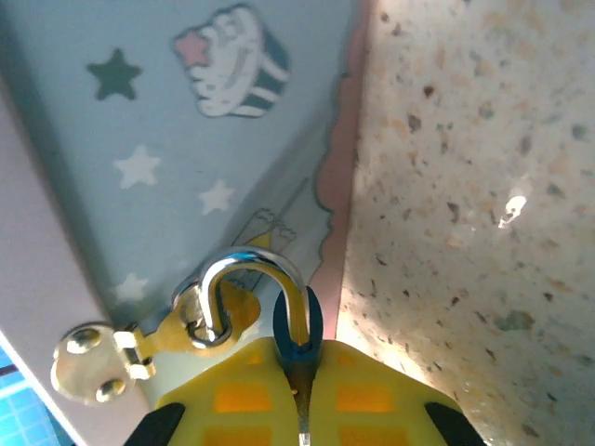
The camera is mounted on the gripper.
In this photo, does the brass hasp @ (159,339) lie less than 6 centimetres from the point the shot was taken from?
nope
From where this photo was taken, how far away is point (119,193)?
I'd say 6.6 centimetres.
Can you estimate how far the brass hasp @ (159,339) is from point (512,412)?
It's about 7.3 centimetres.
